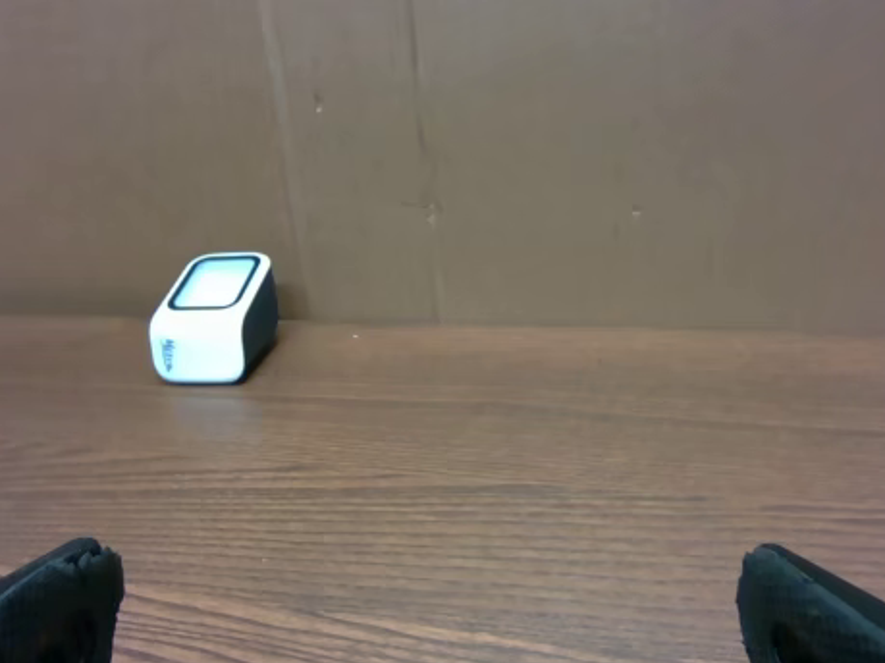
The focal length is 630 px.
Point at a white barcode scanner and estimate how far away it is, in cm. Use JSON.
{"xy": [213, 320], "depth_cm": 55.0}
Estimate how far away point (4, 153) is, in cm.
72.0
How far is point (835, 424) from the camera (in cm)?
43.9
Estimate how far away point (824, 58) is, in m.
0.481
